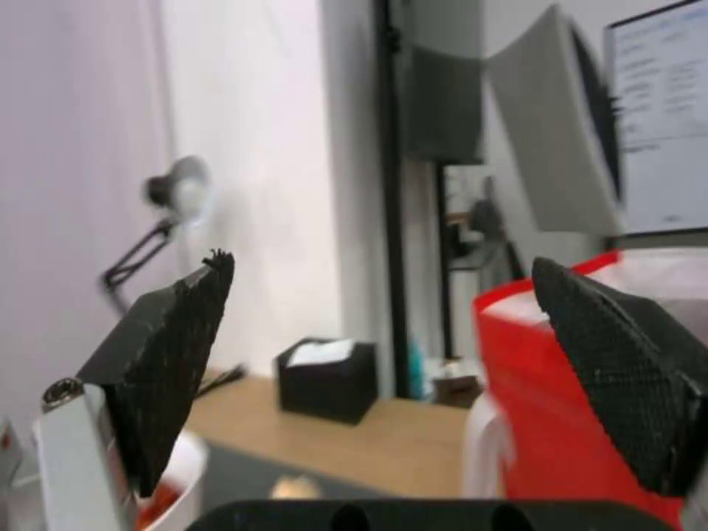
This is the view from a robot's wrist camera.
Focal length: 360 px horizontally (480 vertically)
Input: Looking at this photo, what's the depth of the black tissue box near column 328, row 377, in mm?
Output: 717mm
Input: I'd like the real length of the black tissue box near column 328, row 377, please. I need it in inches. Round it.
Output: 9in
